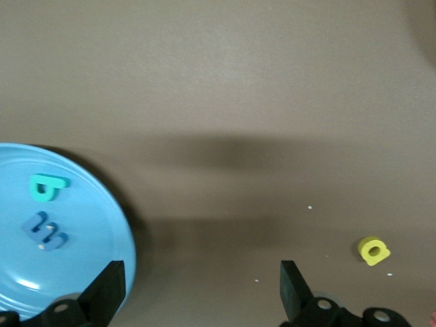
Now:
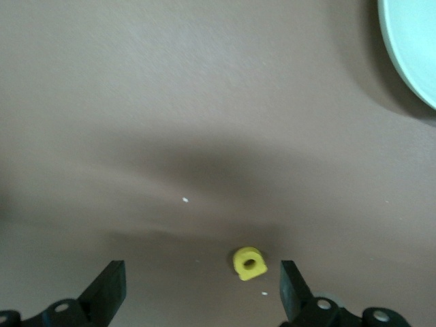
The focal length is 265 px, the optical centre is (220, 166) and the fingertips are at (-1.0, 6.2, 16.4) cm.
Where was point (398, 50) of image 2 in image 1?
out of view
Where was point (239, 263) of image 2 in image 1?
[365, 251]
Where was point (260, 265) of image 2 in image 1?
[384, 250]
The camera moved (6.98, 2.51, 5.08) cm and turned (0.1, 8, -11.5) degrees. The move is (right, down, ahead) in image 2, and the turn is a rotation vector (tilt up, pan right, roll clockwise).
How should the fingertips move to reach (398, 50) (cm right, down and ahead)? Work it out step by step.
In image 1: out of view, so can't triangulate
Estimated depth: about 17.7 cm
Right of the camera: about 12.1 cm
Down from the camera: about -7.9 cm
Offset = (right, down, depth) - fingertips = (12.1, -7.9, 17.7) - (-1.0, 6.2, 16.4) = (13.1, -14.1, 1.3) cm
Would closing now pinch that exact spot? no
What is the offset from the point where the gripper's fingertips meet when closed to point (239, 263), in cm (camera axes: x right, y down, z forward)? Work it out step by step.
In image 1: (365, 251)
Lens distortion: small
Without the rotation = (365, 251) rotated by (-0.1, -8, 11.5) degrees = (302, 269)
Shift in x = 302 - 239 = 63 px
Pixels from centre = 302 - 220 = 82 px
Depth = (focal length * move right - pixels from centre * move ahead) / shift = (265 * 6.98 - 82 * 5.08) / 63 = (1849.7 - 416.56) / 63 = 1433.14 / 63 = 22.7 cm
Right of the camera = (x - centre x) * depth / focal length = (239 - 220) * 22.7 / 265 = 1.6 cm
Down from the camera = (y - centre y) * depth / focal length = (263 - 166) * 22.7 / 265 = 8.3 cm
Offset = (right, down, depth) - fingertips = (1.6, 8.3, 22.7) - (-1.0, 6.2, 16.4) = (2.6, 2.1, 6.3) cm
Would closing now pinch that exact spot? no
